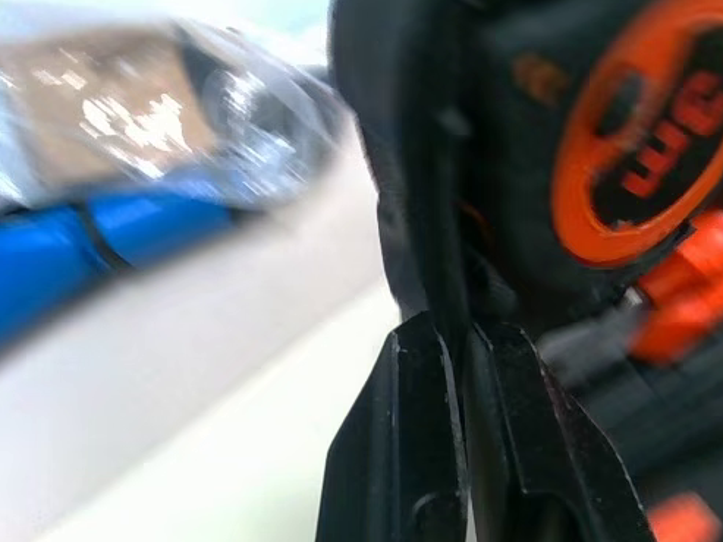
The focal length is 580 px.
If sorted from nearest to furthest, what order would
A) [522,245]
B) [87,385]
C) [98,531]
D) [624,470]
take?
[624,470] → [522,245] → [98,531] → [87,385]

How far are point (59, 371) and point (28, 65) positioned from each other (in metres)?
0.139

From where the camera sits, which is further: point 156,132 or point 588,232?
point 156,132

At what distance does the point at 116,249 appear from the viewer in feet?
0.920

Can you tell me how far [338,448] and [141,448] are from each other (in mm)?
171

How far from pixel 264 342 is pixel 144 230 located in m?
0.088

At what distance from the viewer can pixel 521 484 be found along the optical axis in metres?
0.059

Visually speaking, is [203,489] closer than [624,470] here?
No

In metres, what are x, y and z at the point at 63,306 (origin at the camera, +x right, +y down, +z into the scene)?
(-0.140, 0.017, 0.281)

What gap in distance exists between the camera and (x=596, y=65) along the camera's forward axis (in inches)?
2.57

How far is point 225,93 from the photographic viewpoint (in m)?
0.280

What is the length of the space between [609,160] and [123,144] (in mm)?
240

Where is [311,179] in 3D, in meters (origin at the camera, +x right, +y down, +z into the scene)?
(-0.025, -0.046, 0.300)

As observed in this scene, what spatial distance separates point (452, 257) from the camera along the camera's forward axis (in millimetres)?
76

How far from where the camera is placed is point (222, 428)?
20.9 centimetres

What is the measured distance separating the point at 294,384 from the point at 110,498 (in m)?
0.072

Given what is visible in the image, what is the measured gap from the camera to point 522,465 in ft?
0.197

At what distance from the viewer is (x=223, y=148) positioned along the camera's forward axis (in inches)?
10.87

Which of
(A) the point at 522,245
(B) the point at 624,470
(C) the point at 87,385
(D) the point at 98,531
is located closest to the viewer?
(B) the point at 624,470

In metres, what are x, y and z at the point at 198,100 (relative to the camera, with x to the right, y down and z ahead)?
(-0.074, -0.078, 0.275)

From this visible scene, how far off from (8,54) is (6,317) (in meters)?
0.120

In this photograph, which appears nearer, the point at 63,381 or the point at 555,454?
the point at 555,454

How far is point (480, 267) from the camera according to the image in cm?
8.6
